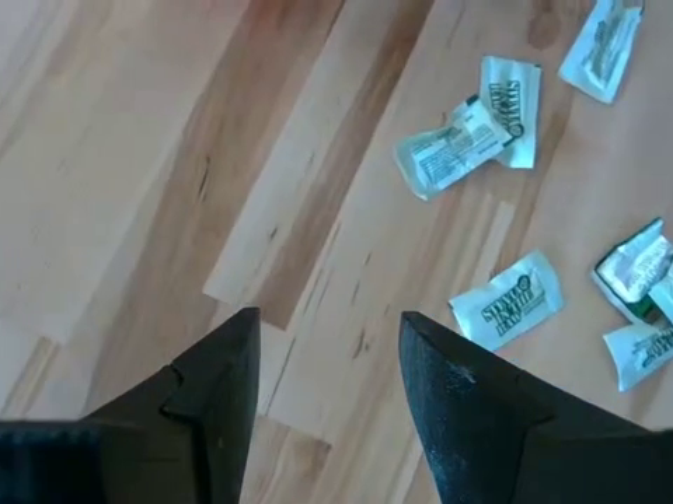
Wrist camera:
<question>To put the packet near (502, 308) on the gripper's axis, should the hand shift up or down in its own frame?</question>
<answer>Down.</answer>
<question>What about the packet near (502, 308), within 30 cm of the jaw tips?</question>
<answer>Yes.</answer>
